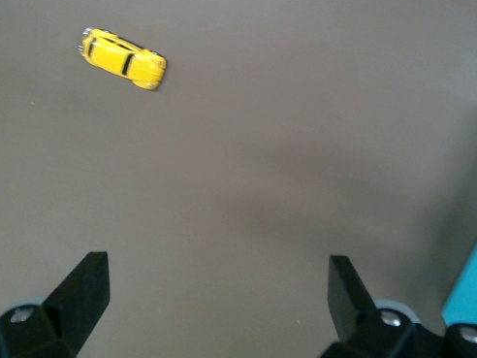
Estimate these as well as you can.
Please tell me how long the car is.

I'd put the car at 106 mm.

will need to grip the car, how wide is it

That'd be about 46 mm.

From the camera, how far is the car?

Roughly 456 mm from the viewpoint.

